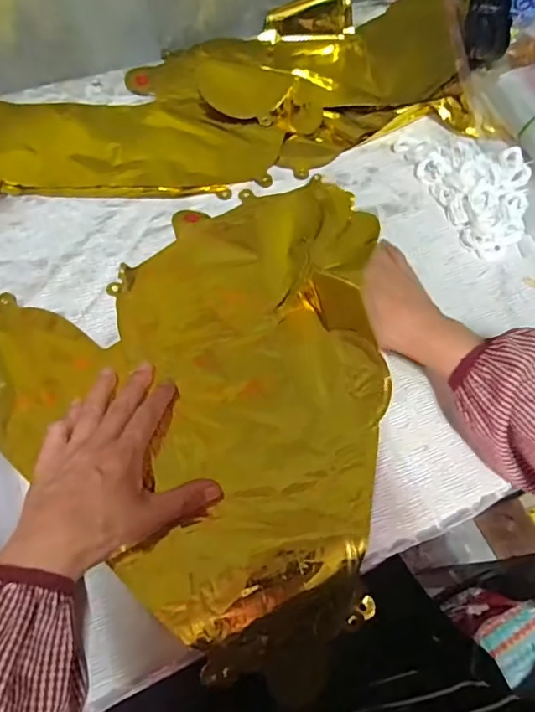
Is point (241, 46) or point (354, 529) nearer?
point (354, 529)

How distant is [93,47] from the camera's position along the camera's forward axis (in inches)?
21.93

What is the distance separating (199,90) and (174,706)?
0.638 metres

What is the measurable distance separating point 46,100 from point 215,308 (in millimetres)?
334

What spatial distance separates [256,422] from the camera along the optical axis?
1.350 feet

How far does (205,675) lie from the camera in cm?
33.7

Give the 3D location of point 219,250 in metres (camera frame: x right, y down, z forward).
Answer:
(-0.046, -0.104, 0.487)

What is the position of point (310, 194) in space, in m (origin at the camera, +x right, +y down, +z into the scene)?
(0.043, -0.158, 0.482)

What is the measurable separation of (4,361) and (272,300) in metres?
0.235

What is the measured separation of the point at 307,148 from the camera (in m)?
0.547

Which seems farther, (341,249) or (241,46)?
(241,46)

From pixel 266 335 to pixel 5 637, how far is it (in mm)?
272

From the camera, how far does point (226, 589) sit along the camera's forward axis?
13.65 inches

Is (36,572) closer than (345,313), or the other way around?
(36,572)

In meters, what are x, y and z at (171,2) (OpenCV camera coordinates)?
(-0.106, -0.395, 0.551)

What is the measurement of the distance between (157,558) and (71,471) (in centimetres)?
8.5

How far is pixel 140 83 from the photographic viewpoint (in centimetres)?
57.5

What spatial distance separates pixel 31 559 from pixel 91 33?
531mm

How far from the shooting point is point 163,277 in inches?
18.81

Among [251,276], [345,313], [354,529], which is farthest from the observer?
[251,276]

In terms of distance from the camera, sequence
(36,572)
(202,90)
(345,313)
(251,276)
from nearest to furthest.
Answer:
(36,572) → (345,313) → (251,276) → (202,90)

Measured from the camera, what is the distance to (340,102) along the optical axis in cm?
58.5

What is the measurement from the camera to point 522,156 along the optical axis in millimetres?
495
